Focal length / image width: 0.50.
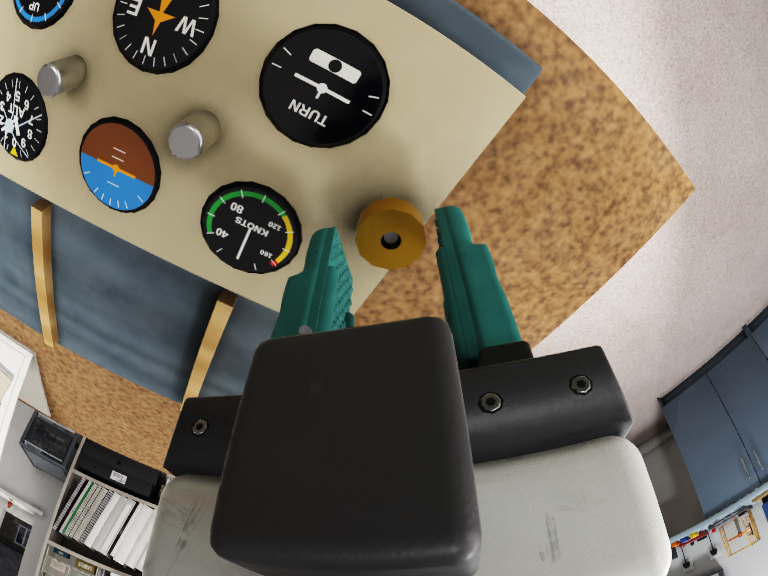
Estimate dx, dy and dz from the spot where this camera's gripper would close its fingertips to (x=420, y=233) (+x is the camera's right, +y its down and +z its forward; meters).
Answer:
(0.012, -0.005, 0.001)

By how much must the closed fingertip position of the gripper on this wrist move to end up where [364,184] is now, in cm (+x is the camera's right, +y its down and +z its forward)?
(-1.1, -2.7, 0.3)

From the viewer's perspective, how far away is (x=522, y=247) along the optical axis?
0.238m

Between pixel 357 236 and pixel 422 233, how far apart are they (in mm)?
27

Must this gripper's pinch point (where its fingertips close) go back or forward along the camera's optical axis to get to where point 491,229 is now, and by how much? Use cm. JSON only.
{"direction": "forward", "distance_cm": 7.3}

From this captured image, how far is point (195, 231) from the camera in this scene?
0.174 meters

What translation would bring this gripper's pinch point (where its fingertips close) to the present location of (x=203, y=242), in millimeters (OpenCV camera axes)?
(-93, -5, 21)

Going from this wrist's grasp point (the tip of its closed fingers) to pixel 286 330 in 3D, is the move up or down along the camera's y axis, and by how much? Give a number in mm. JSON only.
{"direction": "down", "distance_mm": 30}

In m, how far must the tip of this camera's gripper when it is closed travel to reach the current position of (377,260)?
0.012

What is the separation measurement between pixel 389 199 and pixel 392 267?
0.098ft

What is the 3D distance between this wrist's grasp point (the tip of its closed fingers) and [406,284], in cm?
10.2

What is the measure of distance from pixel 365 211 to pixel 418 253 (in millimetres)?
29

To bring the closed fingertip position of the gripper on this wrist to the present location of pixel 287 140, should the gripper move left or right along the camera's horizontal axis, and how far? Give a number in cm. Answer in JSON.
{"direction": "left", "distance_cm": 4.3}

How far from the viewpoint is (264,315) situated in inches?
10.35

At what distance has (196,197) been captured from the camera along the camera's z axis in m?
0.162

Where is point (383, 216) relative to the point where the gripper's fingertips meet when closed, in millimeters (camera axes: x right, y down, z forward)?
(-3, -11, -4)

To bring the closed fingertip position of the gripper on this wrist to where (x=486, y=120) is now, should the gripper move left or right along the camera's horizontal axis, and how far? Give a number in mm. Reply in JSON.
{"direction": "right", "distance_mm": 38}

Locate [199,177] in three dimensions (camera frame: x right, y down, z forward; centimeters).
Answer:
(-8.3, -5.0, 15.6)

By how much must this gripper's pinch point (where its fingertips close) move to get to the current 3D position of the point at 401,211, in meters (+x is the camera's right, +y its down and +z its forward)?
(0.004, -0.013, -0.006)

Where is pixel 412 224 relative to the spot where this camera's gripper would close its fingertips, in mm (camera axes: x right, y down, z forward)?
(9, -8, -2)
